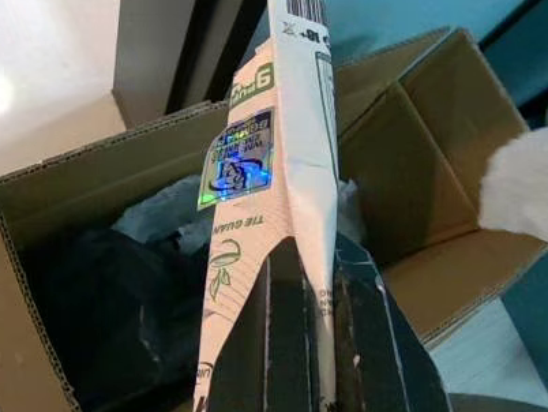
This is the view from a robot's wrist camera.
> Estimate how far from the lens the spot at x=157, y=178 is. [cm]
46.3 centimeters
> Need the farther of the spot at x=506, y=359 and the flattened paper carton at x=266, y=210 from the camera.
The spot at x=506, y=359
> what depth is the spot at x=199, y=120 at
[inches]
15.9 inches
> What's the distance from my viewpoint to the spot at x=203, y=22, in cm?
48.1 centimeters
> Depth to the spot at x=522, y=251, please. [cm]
44.1 centimeters
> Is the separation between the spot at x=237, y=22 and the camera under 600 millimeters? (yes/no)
Yes
